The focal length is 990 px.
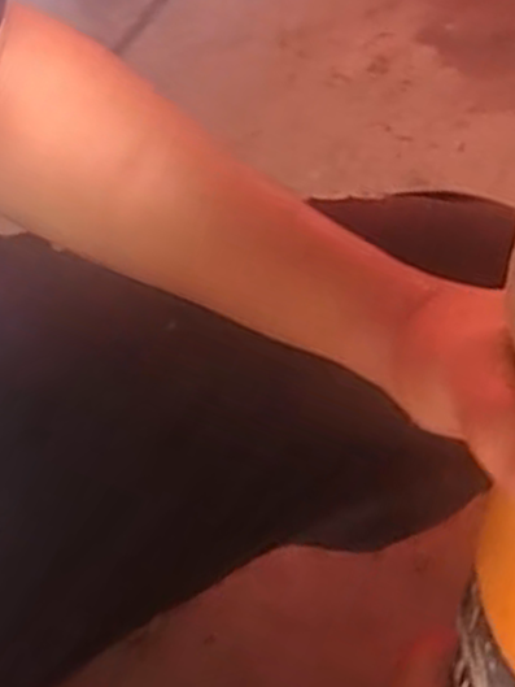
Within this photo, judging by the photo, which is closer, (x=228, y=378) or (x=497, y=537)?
(x=497, y=537)

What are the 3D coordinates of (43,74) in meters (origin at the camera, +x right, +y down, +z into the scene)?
(-0.084, -0.106, 0.393)

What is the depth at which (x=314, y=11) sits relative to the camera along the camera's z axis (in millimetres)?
1023

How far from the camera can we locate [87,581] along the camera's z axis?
442mm

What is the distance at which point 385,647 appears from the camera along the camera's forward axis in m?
0.70

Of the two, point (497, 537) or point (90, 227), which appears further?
point (90, 227)

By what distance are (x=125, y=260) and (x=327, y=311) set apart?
93 millimetres

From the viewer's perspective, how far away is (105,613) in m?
0.44

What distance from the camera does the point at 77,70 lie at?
0.40m

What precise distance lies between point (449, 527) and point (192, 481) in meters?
0.33

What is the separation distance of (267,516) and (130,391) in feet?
0.27

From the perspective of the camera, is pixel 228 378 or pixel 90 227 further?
pixel 228 378

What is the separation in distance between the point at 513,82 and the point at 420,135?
0.375 feet

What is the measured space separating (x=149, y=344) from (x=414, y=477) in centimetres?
13.5

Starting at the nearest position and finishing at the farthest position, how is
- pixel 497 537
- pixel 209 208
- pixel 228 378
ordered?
pixel 497 537, pixel 209 208, pixel 228 378

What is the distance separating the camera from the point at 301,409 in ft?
1.51

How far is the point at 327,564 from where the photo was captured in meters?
0.74

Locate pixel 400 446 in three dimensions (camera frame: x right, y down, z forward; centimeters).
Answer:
(6.5, 4.6, 45.6)

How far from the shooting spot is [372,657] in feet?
2.30

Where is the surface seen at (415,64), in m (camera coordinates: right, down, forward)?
(0.158, -0.281, 0.964)

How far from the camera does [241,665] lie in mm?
723

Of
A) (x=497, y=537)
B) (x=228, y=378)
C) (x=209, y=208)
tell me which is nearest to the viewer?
(x=497, y=537)

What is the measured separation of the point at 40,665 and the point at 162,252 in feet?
0.56
